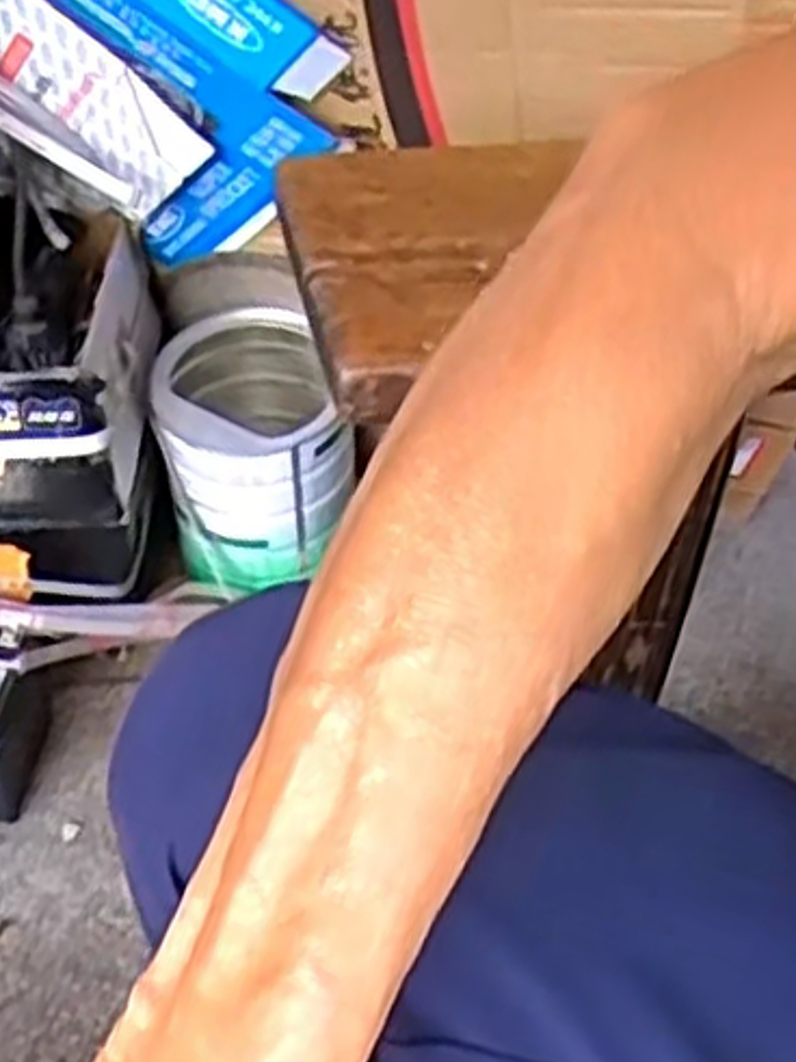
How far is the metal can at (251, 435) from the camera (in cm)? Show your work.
Edges: (251, 305), (251, 594)
Real size ~ 19.3 cm
Size in pixels = 594 - 305 = 289 px
Focal length ~ 1310 px
Depth = focal length * real size / size in pixels = 1310 * 19.3 / 289 = 87.5 cm
